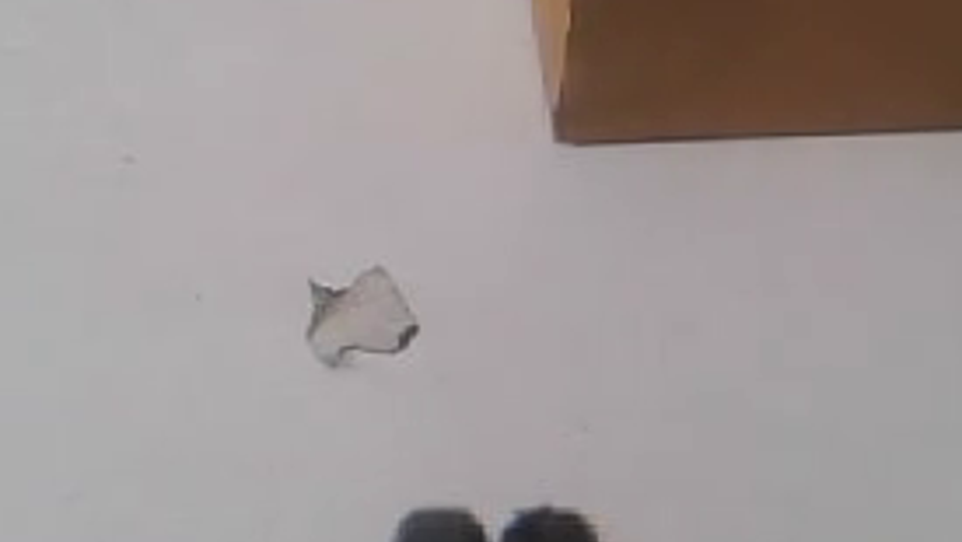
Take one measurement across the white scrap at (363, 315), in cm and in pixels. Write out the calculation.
Real span ~ 2.1 cm
Opposite edges: (306, 329), (412, 304)
Span in the image = sqrt((412 - 306)**2 + (329 - 304)**2) = 109 px
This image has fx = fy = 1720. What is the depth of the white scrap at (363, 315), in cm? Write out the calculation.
Depth = focal length * real span / span in the image = 1720 * 2.1 / 109 = 33.1 cm
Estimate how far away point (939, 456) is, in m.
0.314
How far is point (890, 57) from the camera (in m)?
0.359
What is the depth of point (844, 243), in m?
0.357
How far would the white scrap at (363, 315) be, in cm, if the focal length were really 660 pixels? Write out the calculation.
Depth = focal length * real span / span in the image = 660 * 2.1 / 109 = 12.7 cm
